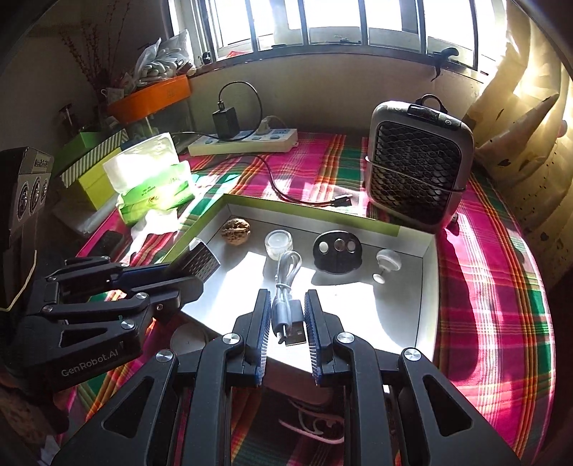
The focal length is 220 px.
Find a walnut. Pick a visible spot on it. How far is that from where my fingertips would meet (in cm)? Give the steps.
Where the fingertips would meet: at (286, 301), depth ~ 12.9 cm
Walnut: at (235, 230), depth ~ 22.4 cm
Ahead = object depth - fingertip depth = 22.4 - 12.9 = 9.5 cm
Right of the fingertips ~ -5.2 cm
Down from the fingertips ~ -4.7 cm
Total distance = sqrt(ahead**2 + right**2 + down**2) = sqrt(9.5**2 + (-5.2)**2 + (-4.7)**2) = 11.8 cm
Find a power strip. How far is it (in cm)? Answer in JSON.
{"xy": [279, 139], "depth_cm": 38.8}
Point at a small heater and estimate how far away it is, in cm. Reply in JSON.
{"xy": [420, 149], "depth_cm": 16.7}
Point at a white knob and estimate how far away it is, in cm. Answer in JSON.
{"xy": [389, 259], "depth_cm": 17.8}
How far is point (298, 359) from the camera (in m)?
0.150
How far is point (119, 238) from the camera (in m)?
0.271
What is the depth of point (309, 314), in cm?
9.7
